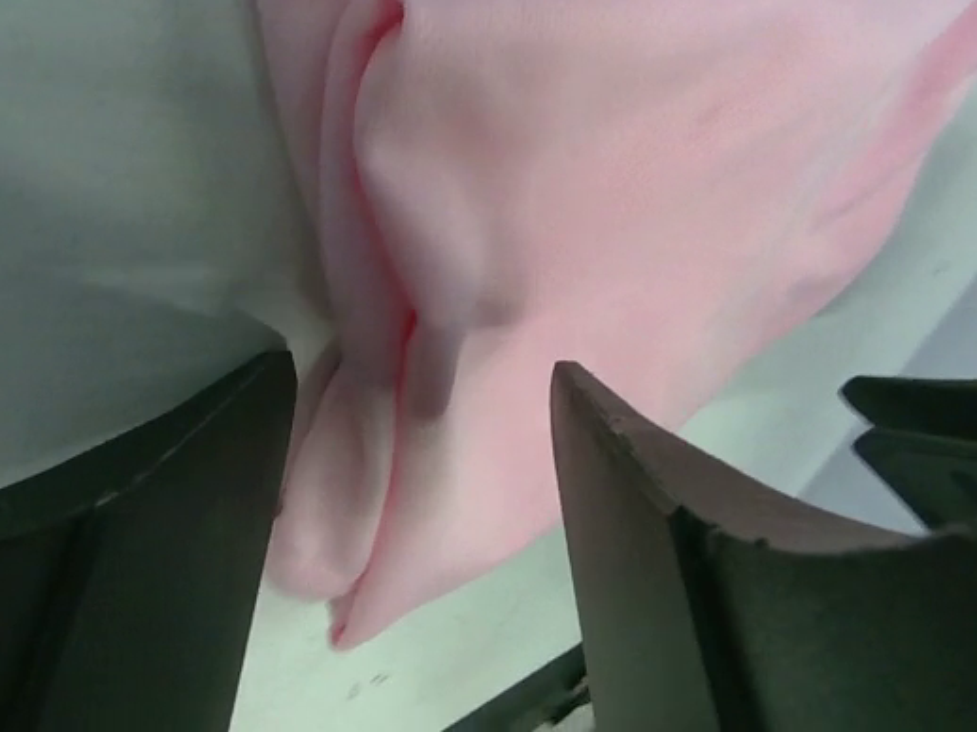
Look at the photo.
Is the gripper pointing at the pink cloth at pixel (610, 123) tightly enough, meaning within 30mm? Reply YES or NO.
NO
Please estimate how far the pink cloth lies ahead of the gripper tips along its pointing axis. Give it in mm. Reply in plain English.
It's 27mm.
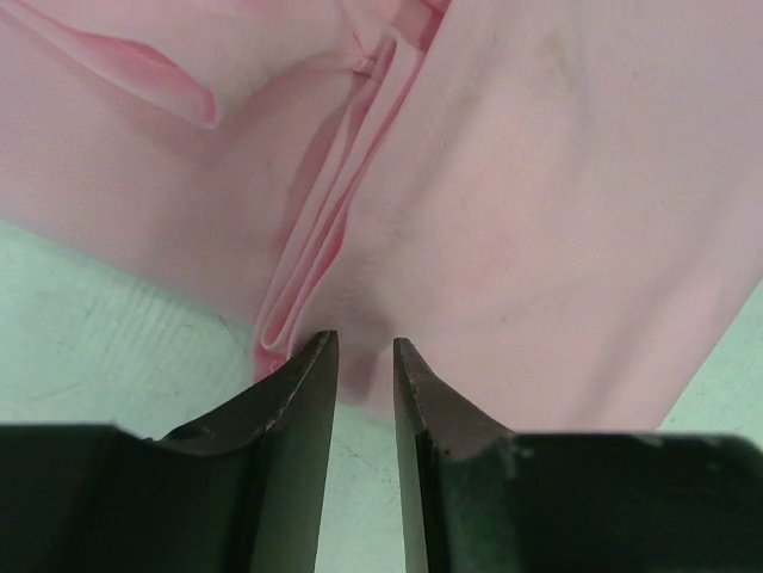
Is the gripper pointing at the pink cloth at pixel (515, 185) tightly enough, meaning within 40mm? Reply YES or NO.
NO
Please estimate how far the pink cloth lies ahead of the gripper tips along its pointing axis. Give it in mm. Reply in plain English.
It's 47mm.
